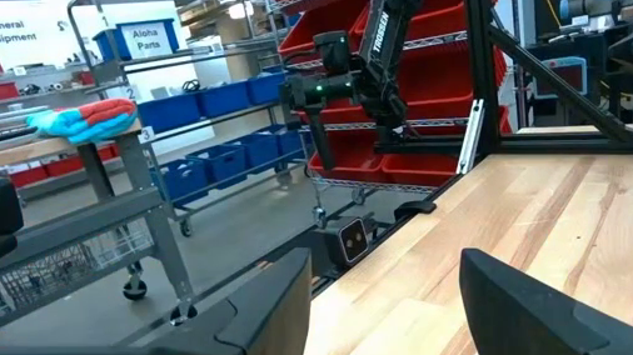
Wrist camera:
Q: distance camera the spot at (462, 201)
A: about 23.2 inches
Q: i need the depth for the spot at (539, 16)
A: about 120.3 inches
Q: Let me check the distance from the spot at (462, 201) to the spot at (539, 16).
A: about 125.1 inches
Q: what depth is the spot at (217, 3) at
A: about 144.5 inches
Q: Estimate the distance from the camera to the spot at (365, 326).
A: about 14.6 inches
Q: For this image, determine the depth of the spot at (405, 331).
A: about 13.7 inches
Q: What's the distance to the spot at (148, 20) from the camera position?
A: about 132.4 inches
Q: Tell me the distance from the viewpoint to the spot at (514, 43).
A: about 27.0 inches
